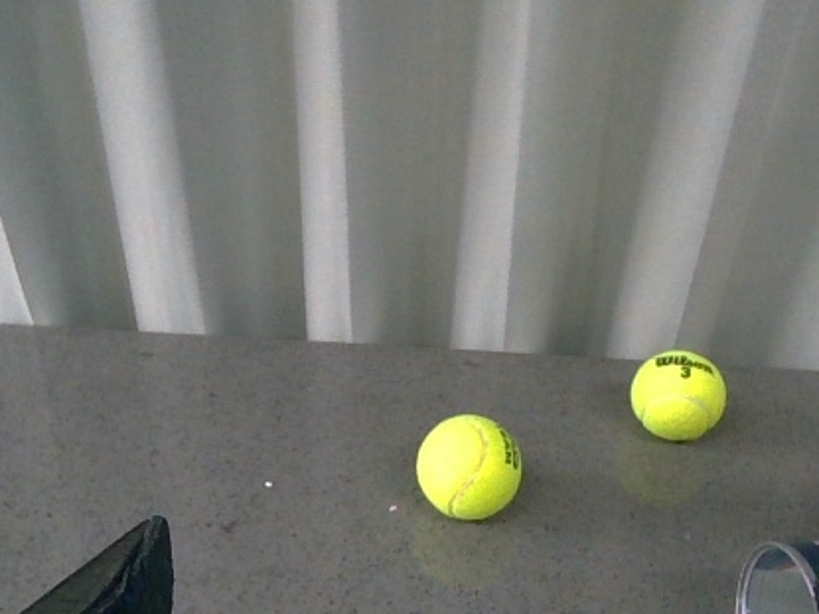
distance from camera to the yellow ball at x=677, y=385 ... 58 centimetres.
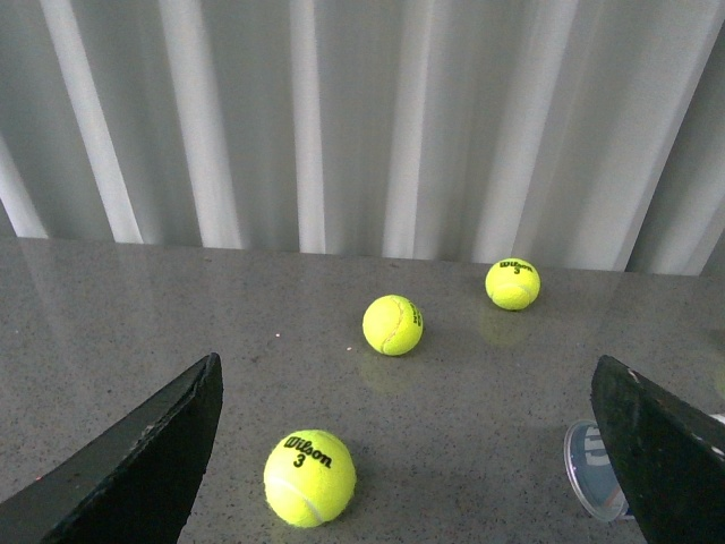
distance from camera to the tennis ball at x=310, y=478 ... 31 centimetres.
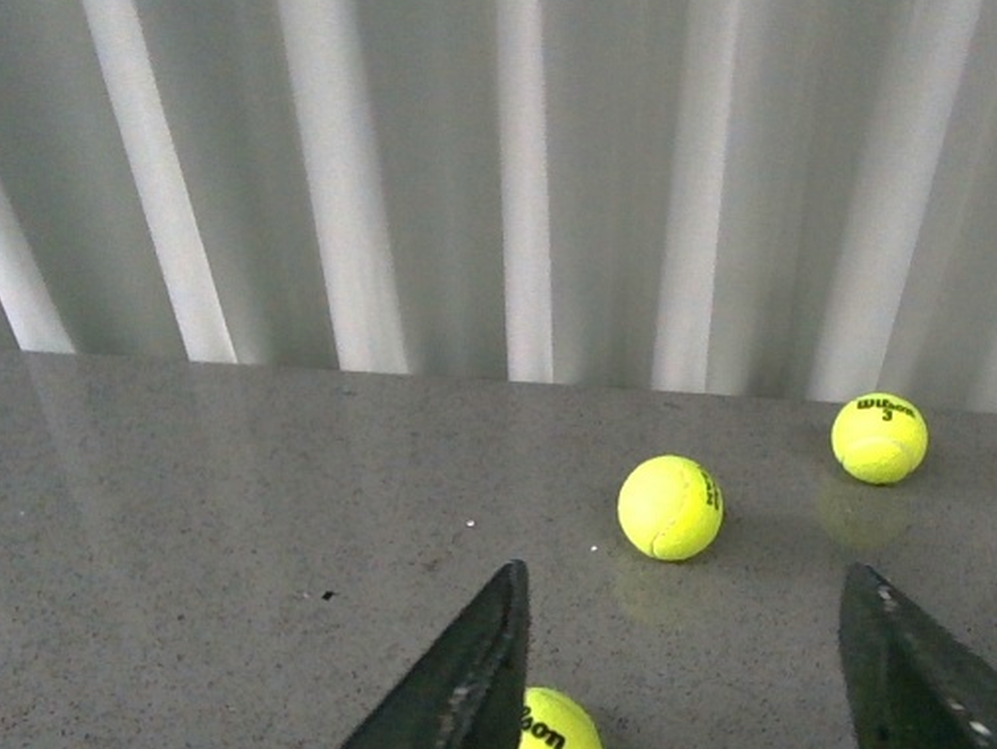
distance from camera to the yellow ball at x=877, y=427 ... 58 centimetres.
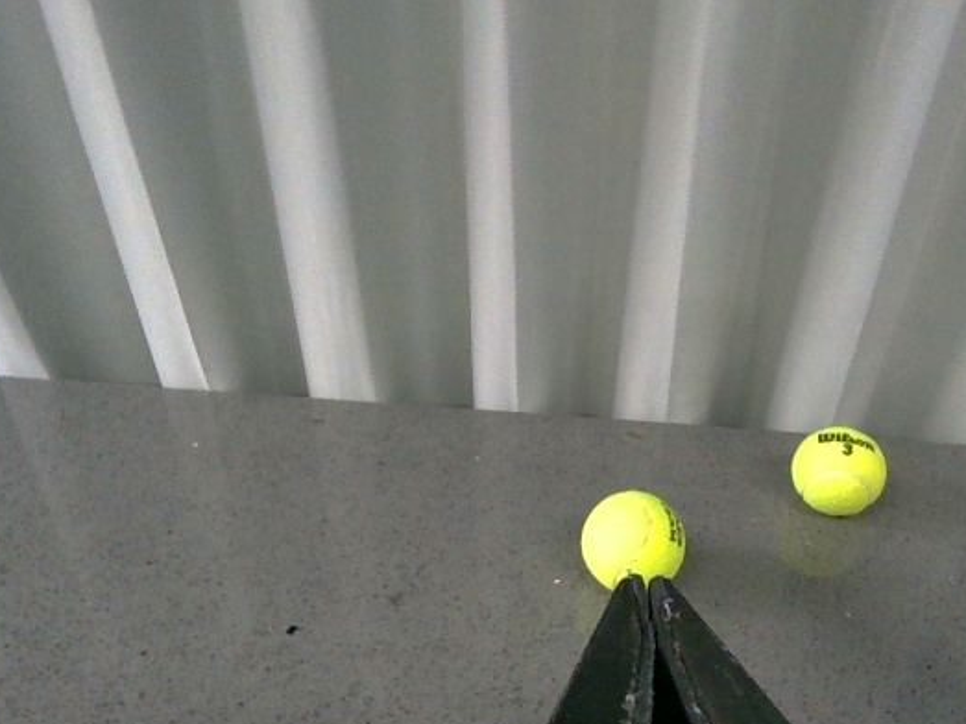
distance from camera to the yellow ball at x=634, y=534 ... 45 centimetres.
